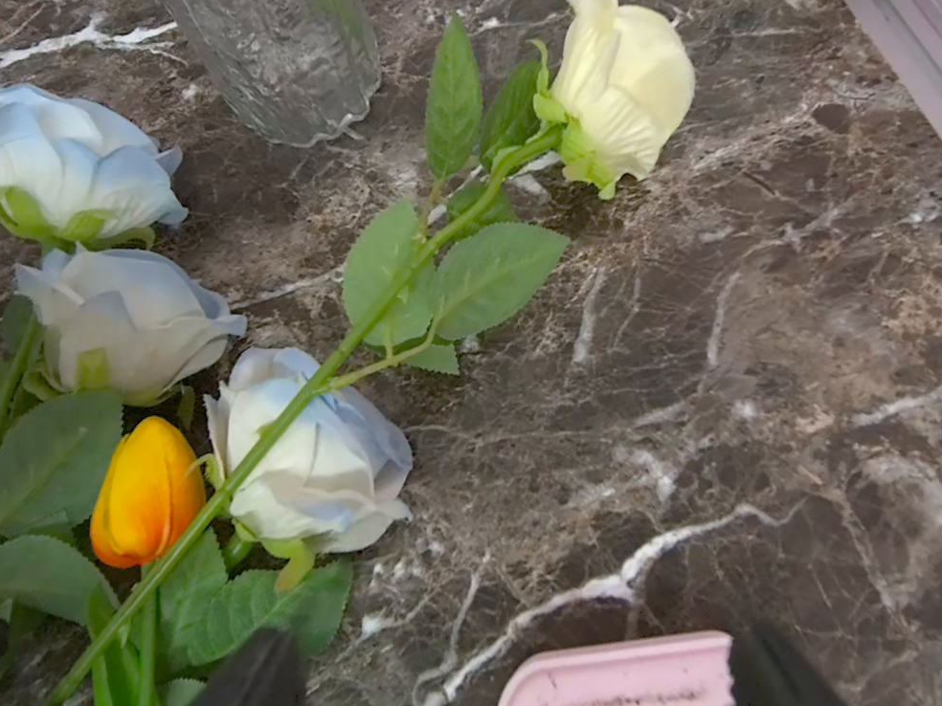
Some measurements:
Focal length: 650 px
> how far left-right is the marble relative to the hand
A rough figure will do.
11 cm right.
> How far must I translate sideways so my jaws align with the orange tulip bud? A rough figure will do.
12 cm left.
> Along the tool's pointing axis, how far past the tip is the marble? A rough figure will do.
14 cm.
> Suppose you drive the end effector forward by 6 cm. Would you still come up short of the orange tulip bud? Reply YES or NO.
YES.
